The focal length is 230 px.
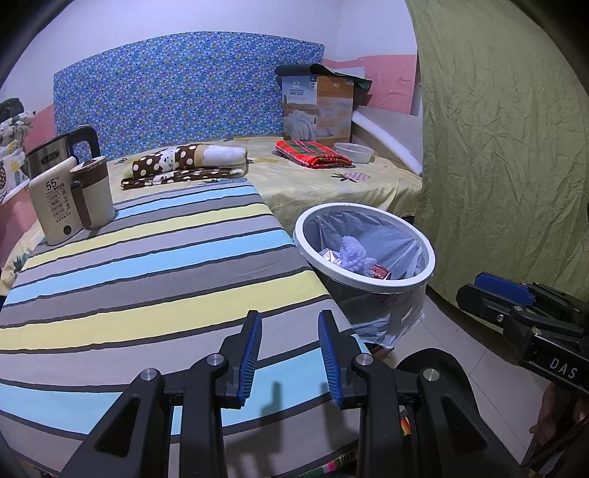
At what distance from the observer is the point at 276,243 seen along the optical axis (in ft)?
1.069

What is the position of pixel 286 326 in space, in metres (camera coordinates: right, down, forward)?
(-0.006, 0.068, 0.216)

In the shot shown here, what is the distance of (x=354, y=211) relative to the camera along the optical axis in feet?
1.476

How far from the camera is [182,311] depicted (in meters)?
0.217

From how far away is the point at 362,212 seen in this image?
0.449 m

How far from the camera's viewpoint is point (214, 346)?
0.190 meters

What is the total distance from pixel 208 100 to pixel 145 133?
1.498 ft

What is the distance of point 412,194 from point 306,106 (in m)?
0.798

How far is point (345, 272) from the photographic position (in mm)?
277

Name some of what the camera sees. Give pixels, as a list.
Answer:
- foil wrapper (329, 256)

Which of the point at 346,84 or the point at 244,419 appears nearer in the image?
the point at 244,419

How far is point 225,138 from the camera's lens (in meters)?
1.331

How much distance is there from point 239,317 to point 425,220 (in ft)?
3.442

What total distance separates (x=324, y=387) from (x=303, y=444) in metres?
0.054

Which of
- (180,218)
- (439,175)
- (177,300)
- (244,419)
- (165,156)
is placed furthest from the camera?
(439,175)

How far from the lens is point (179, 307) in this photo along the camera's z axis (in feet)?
0.722

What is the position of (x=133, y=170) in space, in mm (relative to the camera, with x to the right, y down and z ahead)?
(-588, -325, 645)

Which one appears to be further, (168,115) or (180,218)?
(168,115)
